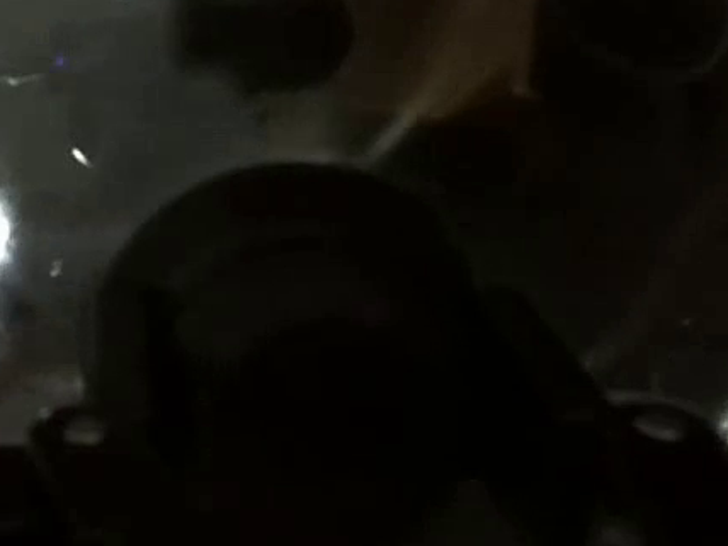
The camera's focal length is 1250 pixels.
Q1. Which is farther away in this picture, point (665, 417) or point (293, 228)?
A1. The more distant is point (293, 228).

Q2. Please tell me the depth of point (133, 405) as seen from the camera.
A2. 13 centimeters, roughly.

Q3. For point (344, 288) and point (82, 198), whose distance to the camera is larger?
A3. Point (82, 198) is the farther one.

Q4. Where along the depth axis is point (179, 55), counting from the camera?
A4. That's 20 centimeters.

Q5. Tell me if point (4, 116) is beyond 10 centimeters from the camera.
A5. yes

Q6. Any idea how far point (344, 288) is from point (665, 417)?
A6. Estimated: 4 centimeters.

